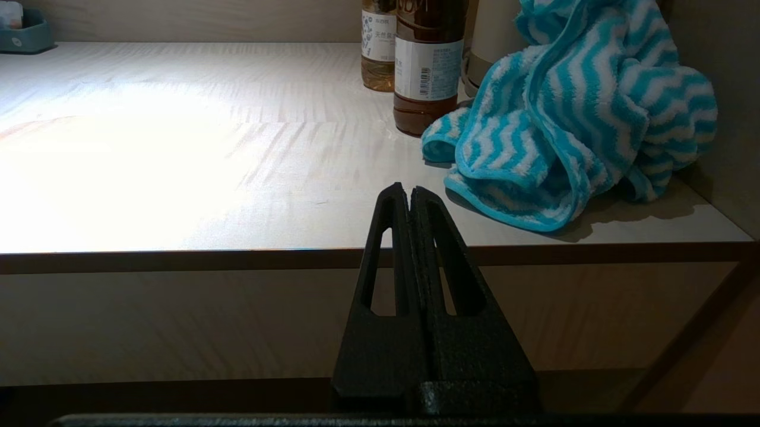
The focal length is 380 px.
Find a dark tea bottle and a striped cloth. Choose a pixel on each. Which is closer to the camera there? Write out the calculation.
Dark tea bottle: pixel (429, 64), depth ≈ 34.3 cm
Striped cloth: pixel (564, 113), depth ≈ 26.5 cm
Compare the depths: 26.5 < 34.3
Answer: striped cloth
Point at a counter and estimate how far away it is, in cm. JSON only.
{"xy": [179, 178], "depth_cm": 33.2}
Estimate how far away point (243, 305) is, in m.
0.293
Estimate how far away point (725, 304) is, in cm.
30.6
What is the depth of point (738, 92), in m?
0.279
